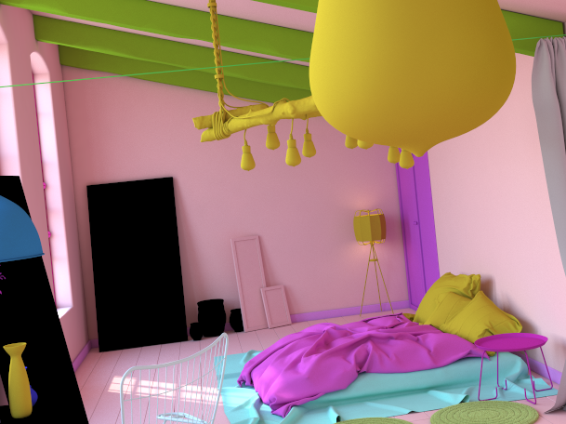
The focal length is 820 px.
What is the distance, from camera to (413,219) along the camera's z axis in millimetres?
11218

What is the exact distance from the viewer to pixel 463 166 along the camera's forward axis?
8835 millimetres

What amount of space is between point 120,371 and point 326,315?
129 inches

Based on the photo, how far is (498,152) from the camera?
7758 millimetres

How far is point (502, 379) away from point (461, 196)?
8.00 feet

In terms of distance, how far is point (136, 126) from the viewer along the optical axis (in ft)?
37.4

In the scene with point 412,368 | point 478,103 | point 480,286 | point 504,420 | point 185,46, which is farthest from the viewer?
point 185,46

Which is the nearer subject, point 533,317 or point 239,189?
point 533,317

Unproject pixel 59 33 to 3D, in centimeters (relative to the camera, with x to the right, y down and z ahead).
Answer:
(-253, -203, 945)

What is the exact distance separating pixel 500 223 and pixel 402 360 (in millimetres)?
1724

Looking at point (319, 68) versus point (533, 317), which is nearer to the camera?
point (319, 68)

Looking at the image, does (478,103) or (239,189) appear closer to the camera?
(478,103)

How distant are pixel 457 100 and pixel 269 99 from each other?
11197 mm

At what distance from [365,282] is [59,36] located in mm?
5132

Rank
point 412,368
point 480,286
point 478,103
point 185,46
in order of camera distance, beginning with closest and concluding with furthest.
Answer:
point 478,103
point 412,368
point 480,286
point 185,46

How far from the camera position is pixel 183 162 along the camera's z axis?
1148cm

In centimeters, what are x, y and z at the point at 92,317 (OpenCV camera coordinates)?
(-257, 142, 1138)

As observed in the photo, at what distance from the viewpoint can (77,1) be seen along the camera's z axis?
768 centimetres

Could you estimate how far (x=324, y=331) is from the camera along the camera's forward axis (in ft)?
27.3

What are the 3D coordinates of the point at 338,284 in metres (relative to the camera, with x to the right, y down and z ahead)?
(0.80, 1.02, 11.73)

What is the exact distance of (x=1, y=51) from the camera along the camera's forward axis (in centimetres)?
794

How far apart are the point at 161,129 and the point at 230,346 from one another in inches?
125

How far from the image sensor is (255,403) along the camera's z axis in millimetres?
7265
